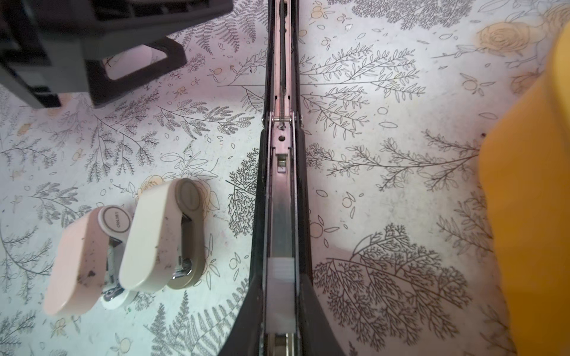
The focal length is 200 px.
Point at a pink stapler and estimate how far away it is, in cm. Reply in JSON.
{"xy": [84, 281], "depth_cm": 11.5}
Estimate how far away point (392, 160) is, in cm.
12.8
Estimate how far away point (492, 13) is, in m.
0.146
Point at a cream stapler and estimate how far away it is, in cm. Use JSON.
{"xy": [163, 258], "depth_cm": 10.7}
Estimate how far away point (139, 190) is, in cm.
17.3
